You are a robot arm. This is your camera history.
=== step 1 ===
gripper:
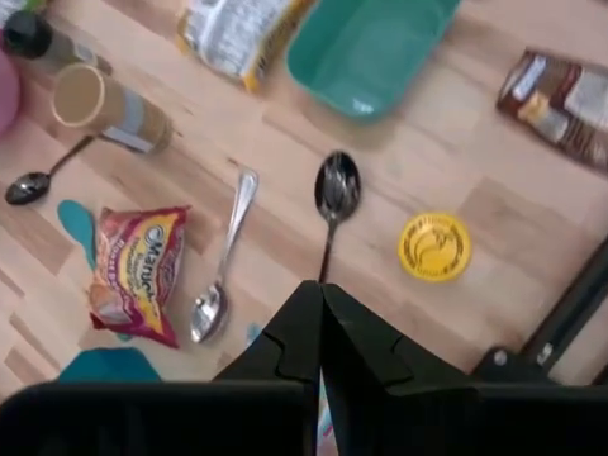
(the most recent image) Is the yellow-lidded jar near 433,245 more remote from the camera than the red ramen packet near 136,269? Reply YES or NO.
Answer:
NO
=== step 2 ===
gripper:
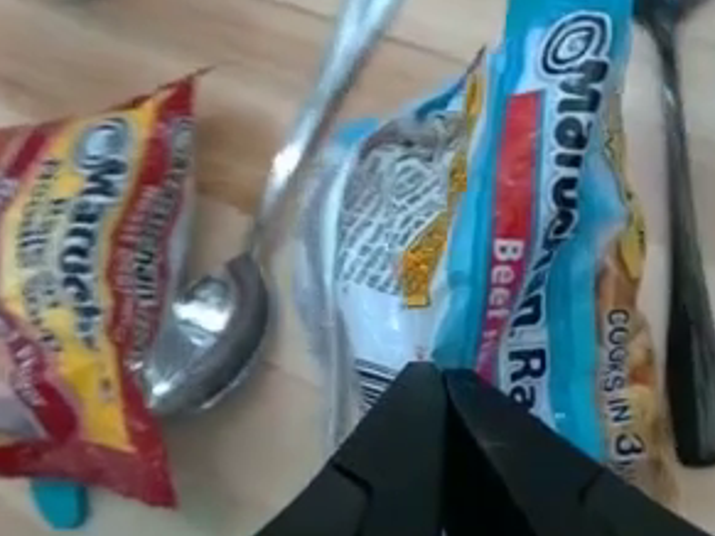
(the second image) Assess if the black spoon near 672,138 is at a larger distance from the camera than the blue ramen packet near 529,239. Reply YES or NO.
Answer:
YES
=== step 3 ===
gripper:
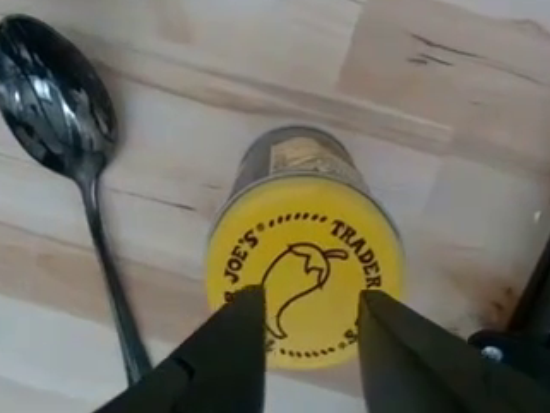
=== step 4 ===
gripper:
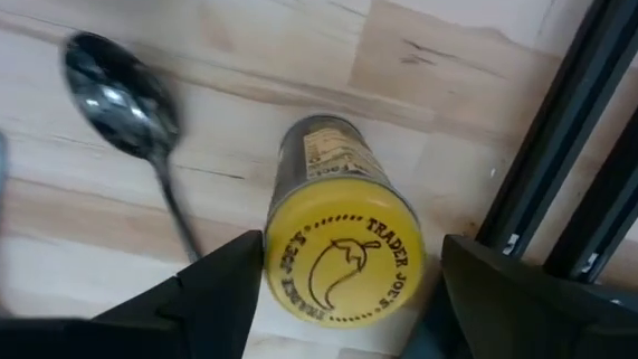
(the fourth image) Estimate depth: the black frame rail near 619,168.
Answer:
I'd estimate 0.207 m.
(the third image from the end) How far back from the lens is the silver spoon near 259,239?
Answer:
The silver spoon near 259,239 sits about 0.288 m away.
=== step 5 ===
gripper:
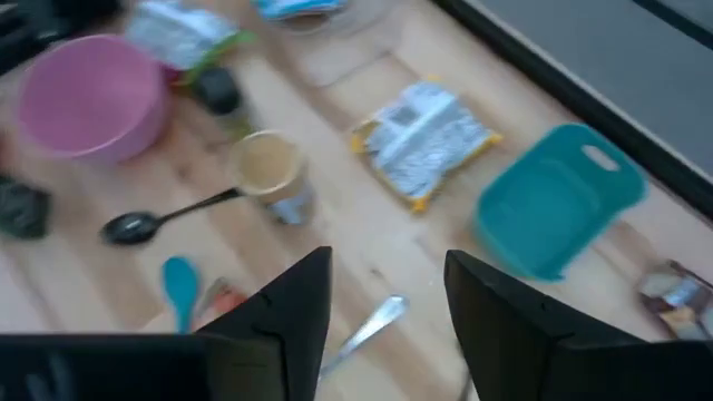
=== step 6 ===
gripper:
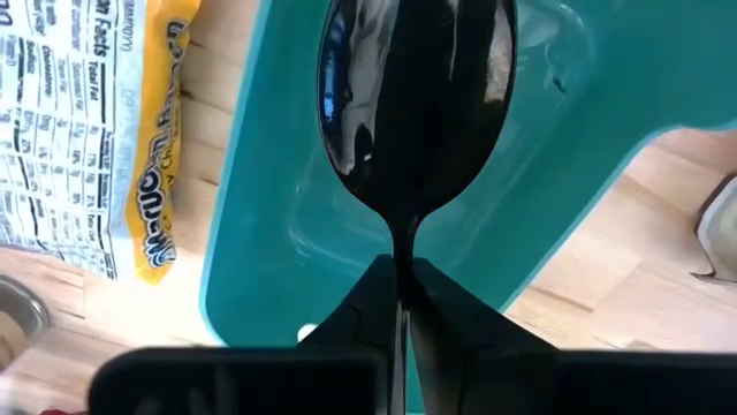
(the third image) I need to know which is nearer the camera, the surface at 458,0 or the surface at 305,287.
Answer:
The surface at 305,287 is nearer the lens.
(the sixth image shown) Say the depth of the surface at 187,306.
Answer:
0.210 m.
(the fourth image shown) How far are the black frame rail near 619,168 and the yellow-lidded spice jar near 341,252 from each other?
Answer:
I'd say 0.199 m.
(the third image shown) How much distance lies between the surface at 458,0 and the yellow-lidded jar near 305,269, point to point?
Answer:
~0.141 m
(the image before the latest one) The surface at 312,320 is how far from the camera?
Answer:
Close to 0.080 m.
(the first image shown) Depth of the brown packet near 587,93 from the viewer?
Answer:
I'd estimate 0.354 m.
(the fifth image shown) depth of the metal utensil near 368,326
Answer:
That's 0.357 m.
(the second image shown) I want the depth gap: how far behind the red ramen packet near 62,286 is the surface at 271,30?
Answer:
The surface at 271,30 sits 0.045 m further back.
